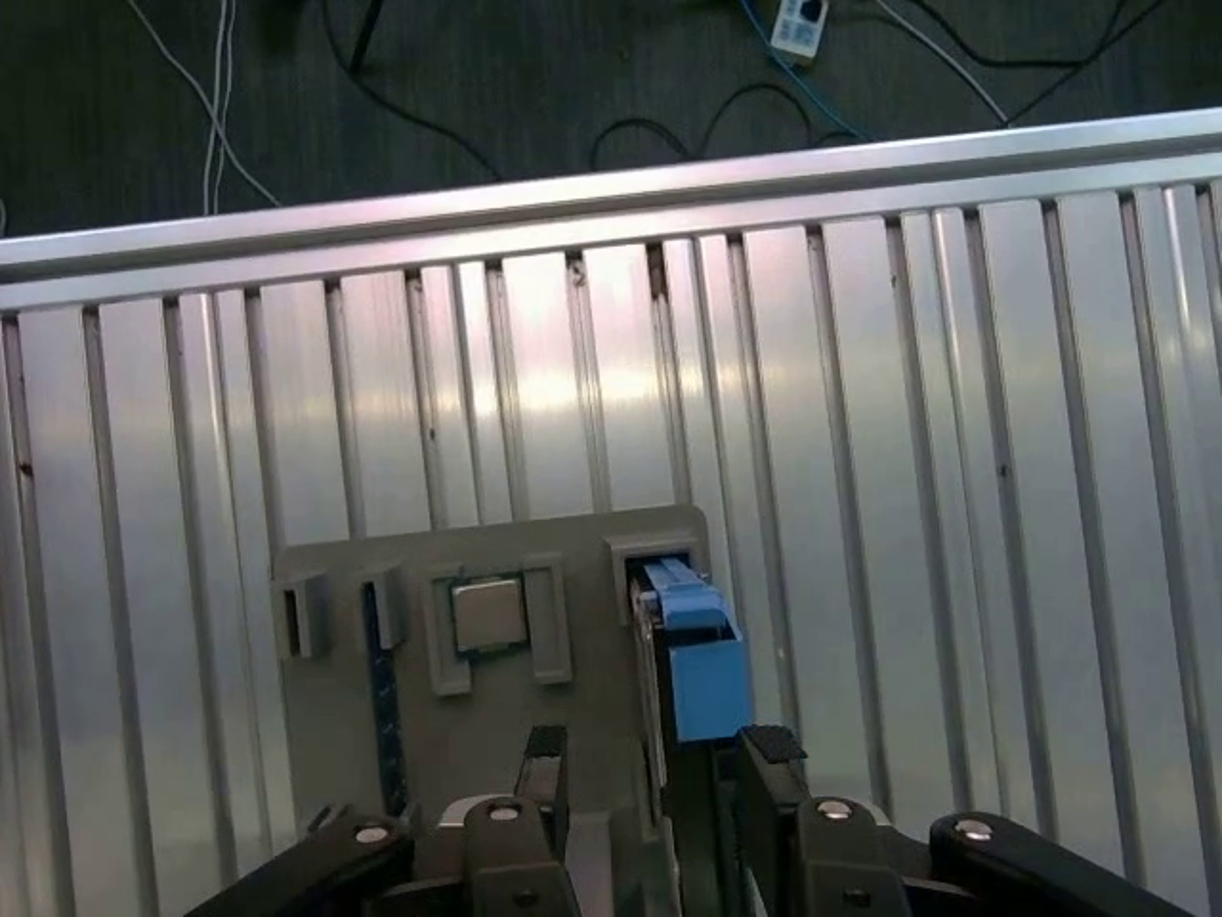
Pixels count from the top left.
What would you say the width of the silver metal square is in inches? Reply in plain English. 1.2 in or so.
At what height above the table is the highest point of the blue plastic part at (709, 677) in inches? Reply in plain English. Its top is 6.5 in up.
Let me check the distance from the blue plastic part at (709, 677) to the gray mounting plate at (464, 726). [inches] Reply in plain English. My estimate is 7.4 in.
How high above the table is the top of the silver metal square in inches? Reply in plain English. Its top is 0.8 in up.
